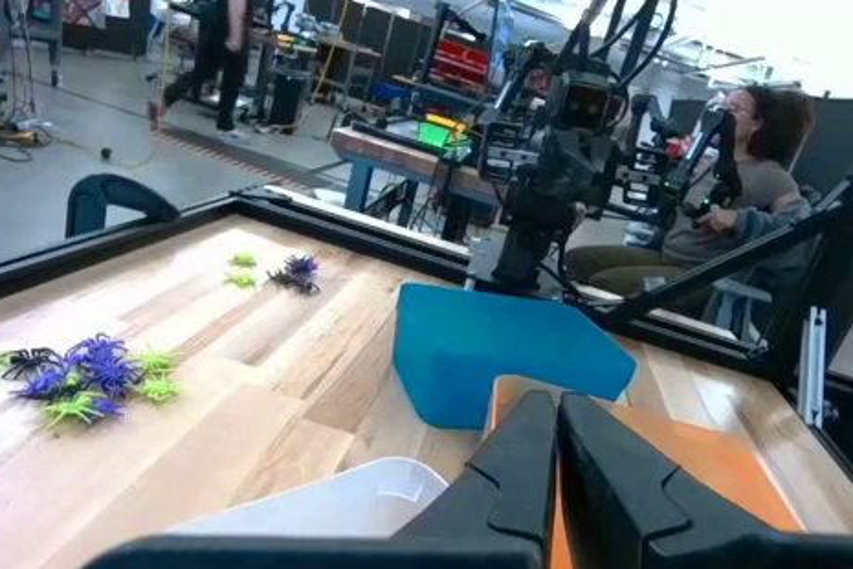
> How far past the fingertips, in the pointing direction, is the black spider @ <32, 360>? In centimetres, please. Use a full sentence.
The black spider @ <32, 360> lies ahead of the gripper tips, along the gripper axis, by 24 centimetres.
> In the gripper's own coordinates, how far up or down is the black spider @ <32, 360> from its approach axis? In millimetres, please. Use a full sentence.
The TCP, moving up or down in the end effector's frame to center on the black spider @ <32, 360>, needs to go 96 millimetres down.
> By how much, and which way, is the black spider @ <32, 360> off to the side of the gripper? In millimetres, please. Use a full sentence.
The side offset from the fingertips to the black spider @ <32, 360> works out to 311 millimetres left.
